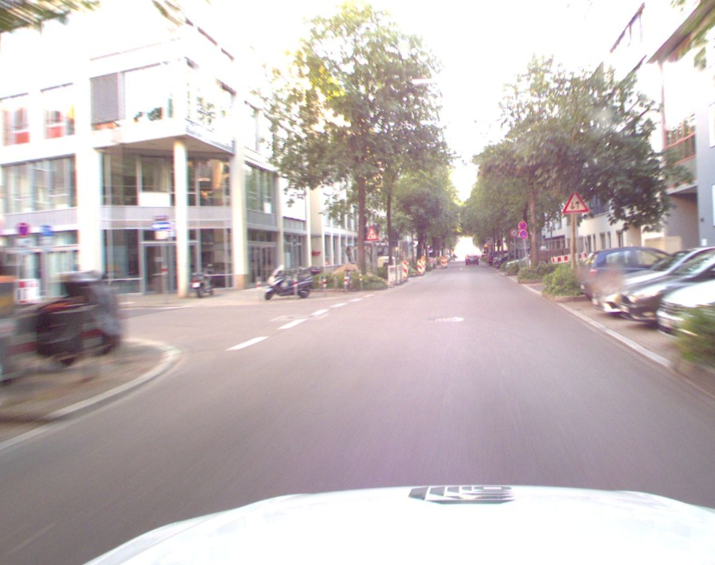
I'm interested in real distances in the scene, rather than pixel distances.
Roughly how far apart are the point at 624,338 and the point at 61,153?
89.4 feet

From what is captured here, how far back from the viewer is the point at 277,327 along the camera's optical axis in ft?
46.4

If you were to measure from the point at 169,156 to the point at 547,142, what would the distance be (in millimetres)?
19668

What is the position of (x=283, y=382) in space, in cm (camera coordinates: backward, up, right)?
(-797, -120, -83)

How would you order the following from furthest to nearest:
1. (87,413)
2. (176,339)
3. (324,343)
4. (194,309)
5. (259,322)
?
(194,309)
(259,322)
(176,339)
(324,343)
(87,413)

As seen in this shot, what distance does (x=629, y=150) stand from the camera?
1699cm

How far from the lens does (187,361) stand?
10218 mm

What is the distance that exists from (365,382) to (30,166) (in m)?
29.0

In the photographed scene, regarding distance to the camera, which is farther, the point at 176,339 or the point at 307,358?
the point at 176,339

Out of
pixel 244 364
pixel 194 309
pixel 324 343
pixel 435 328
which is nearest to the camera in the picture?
pixel 244 364

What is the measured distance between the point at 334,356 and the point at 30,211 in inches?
1052

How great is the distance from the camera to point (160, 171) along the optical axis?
30.4m

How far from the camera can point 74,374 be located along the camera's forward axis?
9.26 metres

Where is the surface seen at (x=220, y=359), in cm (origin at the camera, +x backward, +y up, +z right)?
(-1014, -114, -199)

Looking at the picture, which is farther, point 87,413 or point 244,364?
point 244,364

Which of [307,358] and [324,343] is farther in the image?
[324,343]

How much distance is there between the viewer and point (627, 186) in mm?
16710

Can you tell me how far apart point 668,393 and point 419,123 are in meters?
22.3

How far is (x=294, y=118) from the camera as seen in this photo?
28.5 metres

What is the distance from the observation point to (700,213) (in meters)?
26.2

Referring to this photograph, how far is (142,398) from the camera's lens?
25.3 ft

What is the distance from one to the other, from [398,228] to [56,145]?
2492cm

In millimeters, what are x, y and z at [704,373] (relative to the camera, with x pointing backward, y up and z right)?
(-6411, -984, 3806)
